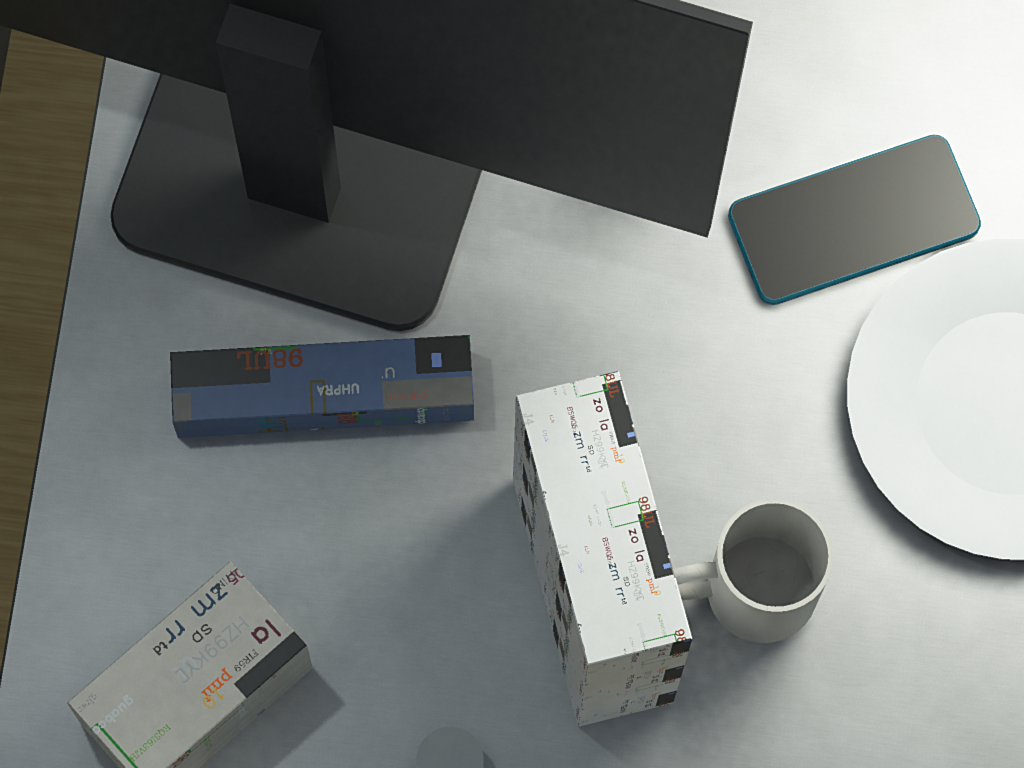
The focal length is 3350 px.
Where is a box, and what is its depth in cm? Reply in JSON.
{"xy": [599, 548], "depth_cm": 190.5}
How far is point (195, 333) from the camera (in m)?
2.145
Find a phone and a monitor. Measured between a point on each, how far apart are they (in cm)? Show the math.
Phone: pixel (854, 219), depth ≈ 216.1 cm
Monitor: pixel (408, 83), depth ≈ 194.4 cm
Gap across the image ≈ 28.9 cm
Depth gap = 216.1 - 194.4 = 21.7 cm
Straight-line distance = √(gap across the image² + depth gap²) = √(28.9² + 21.7²) = 36.1 cm
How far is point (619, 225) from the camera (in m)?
2.167
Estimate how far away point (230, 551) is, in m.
2.106
